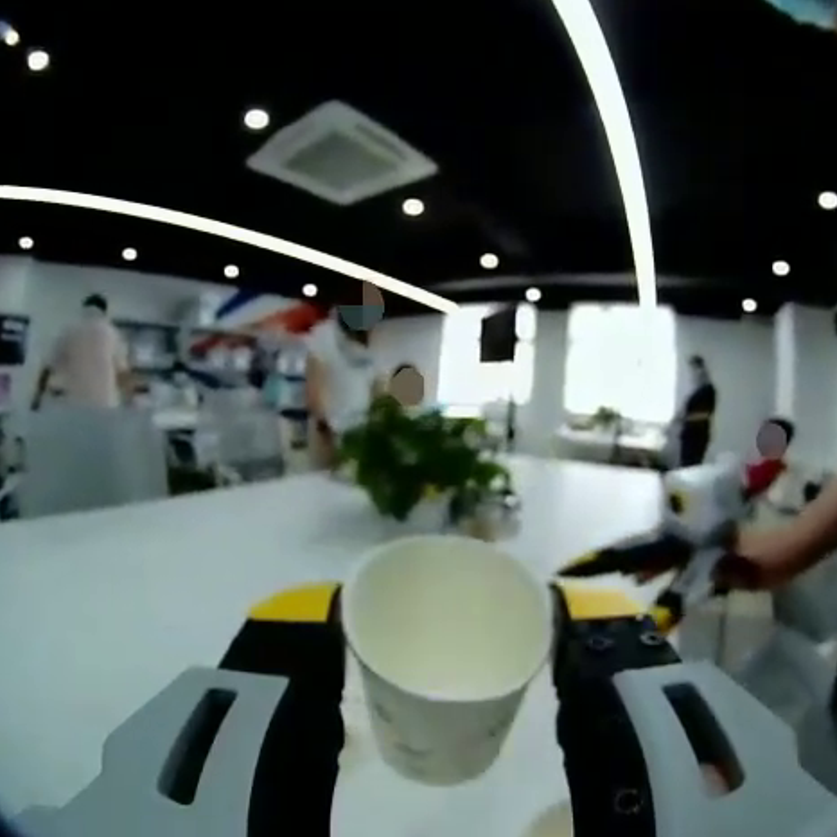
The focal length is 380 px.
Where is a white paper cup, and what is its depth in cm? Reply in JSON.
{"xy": [448, 627], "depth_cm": 10.1}
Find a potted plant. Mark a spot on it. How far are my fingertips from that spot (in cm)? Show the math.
Where the fingertips would meet: at (430, 571), depth ≈ 12.4 cm
Potted plant: at (412, 458), depth ≈ 73.9 cm
Ahead = object depth - fingertip depth = 73.9 - 12.4 = 61.5 cm
Right of the fingertips ≈ -4.7 cm
Down from the fingertips ≈ 1.7 cm
Straight-line distance = sqrt(ahead^2 + right^2 + down^2) = sqrt(61.5^2 + (-4.7)^2 + 1.7^2) = 61.7 cm
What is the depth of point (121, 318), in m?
3.434
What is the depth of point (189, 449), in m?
2.295
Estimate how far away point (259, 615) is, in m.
0.087
